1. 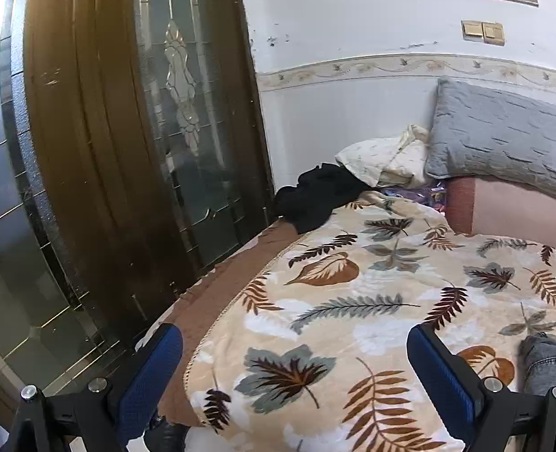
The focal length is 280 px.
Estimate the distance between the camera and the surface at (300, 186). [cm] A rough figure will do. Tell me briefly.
The depth is 99 cm.
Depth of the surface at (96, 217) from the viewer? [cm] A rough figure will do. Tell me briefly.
About 76 cm from the camera.
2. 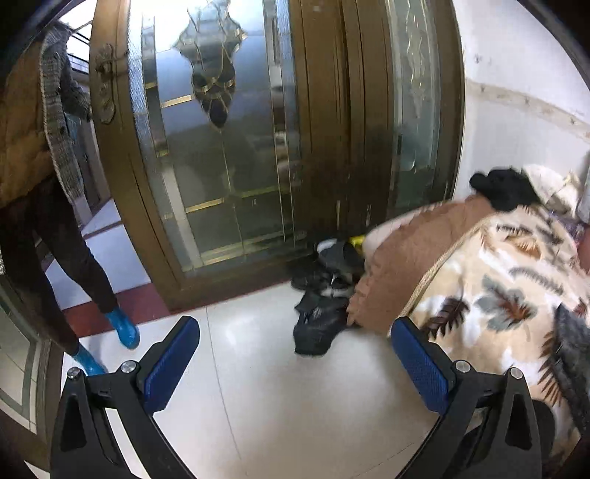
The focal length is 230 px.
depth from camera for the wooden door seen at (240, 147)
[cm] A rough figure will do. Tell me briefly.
Maybe 65 cm.
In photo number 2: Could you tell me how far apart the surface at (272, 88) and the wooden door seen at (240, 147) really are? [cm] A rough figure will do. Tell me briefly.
Somewhere around 23 cm.
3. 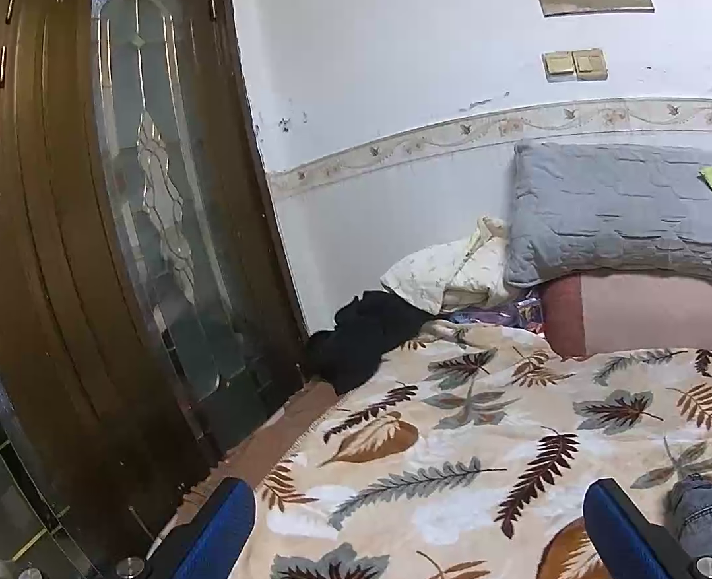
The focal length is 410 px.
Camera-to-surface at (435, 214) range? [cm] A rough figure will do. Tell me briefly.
122 cm.
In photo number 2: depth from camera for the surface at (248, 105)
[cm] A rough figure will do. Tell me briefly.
Its depth is about 58 cm.
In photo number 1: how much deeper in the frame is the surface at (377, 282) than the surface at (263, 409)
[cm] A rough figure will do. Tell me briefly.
Just about 21 cm.
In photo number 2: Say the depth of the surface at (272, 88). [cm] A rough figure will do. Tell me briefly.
Around 57 cm.
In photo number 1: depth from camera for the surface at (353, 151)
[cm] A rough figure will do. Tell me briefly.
94 cm or so.
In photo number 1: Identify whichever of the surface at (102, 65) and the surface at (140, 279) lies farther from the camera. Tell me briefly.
The more distant is the surface at (140, 279).
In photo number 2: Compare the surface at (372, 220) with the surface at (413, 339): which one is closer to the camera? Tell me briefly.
Looks like the surface at (413, 339).
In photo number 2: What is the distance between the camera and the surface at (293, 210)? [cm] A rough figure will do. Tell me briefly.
It's roughly 85 cm from the lens.
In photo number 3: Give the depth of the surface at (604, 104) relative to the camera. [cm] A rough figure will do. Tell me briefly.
The camera is 87 cm from the surface at (604, 104).
